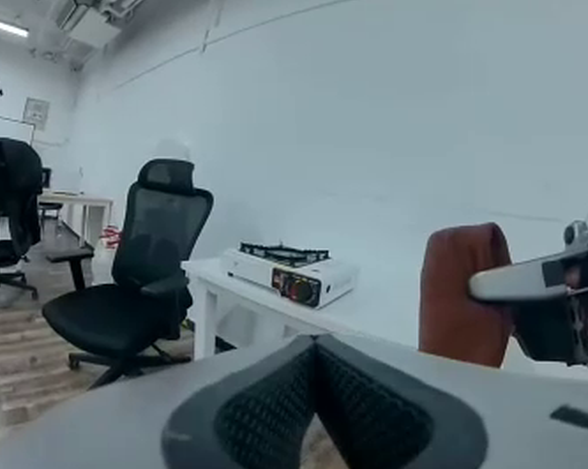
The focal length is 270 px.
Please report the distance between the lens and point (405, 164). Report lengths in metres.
Close to 1.048 metres.
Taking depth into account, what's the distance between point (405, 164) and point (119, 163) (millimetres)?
My estimate is 2863 millimetres.
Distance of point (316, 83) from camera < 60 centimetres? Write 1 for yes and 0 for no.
0
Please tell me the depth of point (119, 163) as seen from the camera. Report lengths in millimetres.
Roughly 2566 millimetres.
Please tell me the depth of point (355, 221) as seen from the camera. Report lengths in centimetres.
It's 117.7 centimetres away.
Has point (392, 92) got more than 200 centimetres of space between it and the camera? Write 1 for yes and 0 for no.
0
